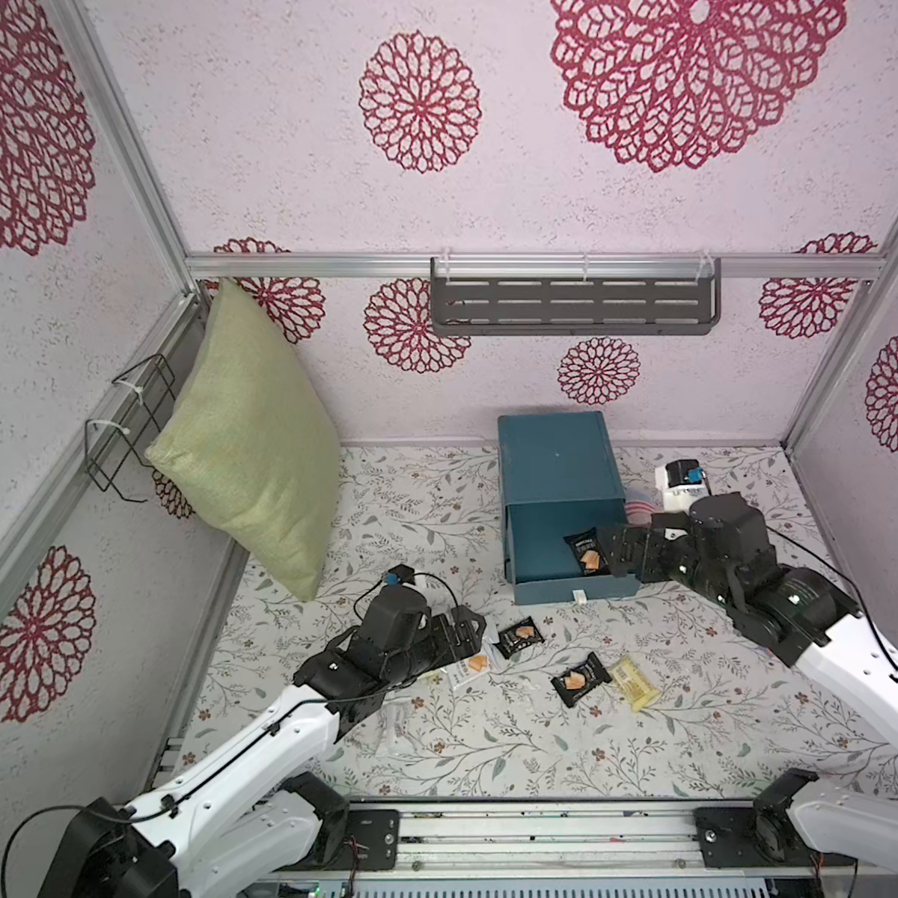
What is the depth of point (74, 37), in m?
0.705
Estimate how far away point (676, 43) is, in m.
0.735
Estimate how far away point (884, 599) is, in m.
0.998
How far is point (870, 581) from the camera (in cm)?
104.6
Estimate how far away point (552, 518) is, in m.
0.919
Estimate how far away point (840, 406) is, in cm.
112.9
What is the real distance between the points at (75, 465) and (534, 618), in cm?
69.5
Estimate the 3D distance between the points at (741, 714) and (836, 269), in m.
0.767
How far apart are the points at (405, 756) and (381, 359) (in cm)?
73.1
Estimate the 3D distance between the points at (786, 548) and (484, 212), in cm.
81.9
